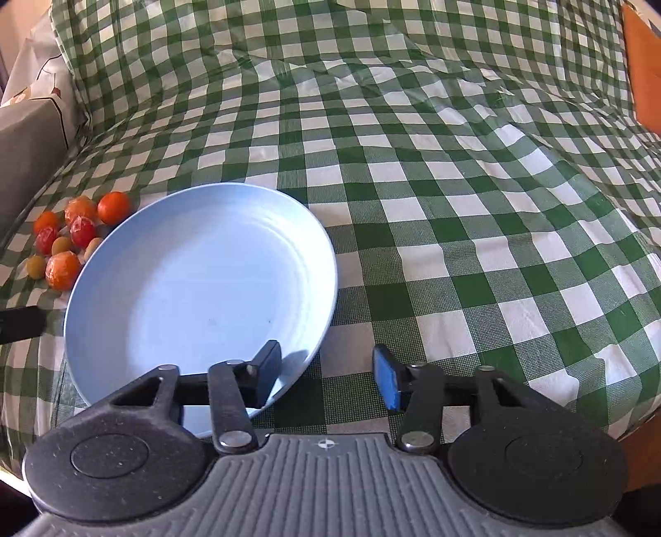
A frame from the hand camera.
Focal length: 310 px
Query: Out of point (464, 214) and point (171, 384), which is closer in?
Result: point (171, 384)
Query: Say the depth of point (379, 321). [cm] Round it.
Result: 19
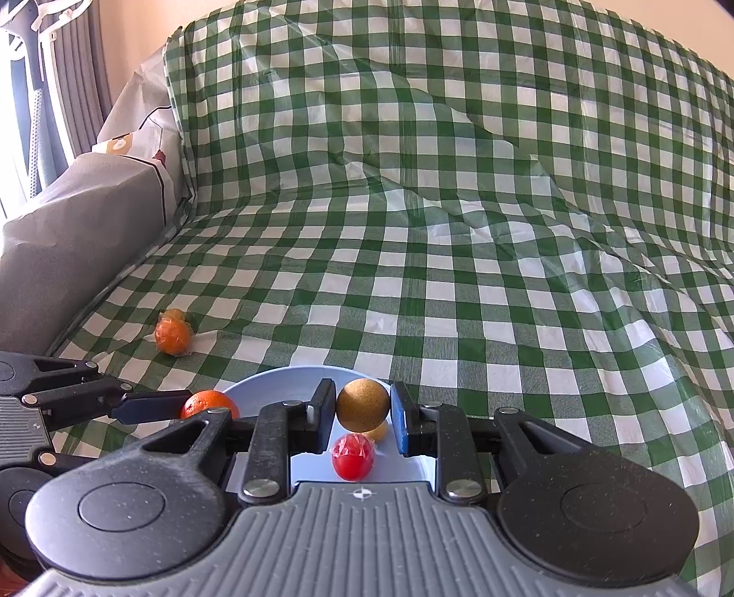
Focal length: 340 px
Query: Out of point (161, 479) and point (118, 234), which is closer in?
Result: point (161, 479)
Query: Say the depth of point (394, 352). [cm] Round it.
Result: 32
